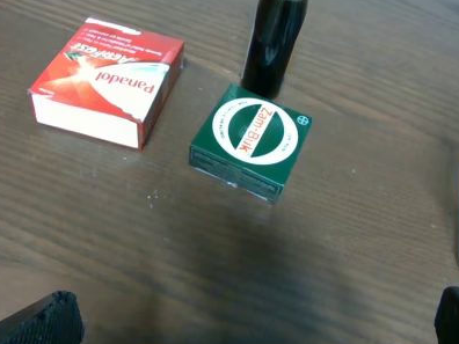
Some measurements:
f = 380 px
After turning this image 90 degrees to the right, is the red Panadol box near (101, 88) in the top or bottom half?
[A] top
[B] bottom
A
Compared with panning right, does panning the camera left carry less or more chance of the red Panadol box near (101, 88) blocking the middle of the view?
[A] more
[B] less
A
